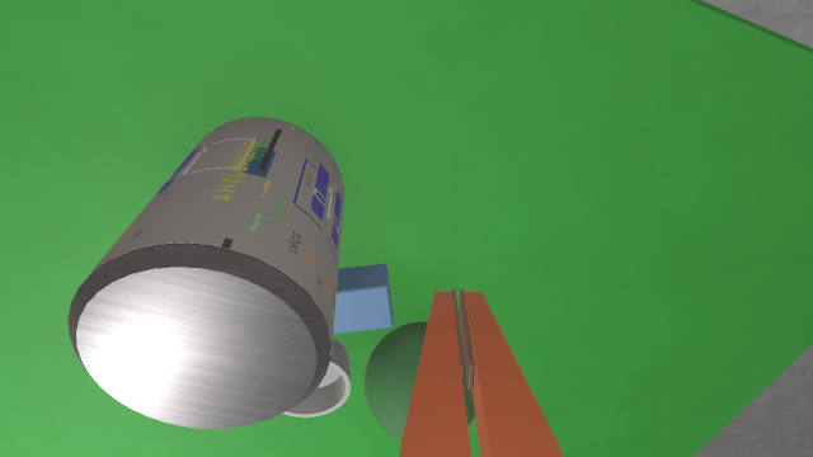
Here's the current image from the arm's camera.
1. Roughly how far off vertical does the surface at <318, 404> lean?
3 degrees
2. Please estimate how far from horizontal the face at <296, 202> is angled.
90 degrees
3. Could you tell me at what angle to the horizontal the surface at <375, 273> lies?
90 degrees
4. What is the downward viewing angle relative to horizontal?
58 degrees
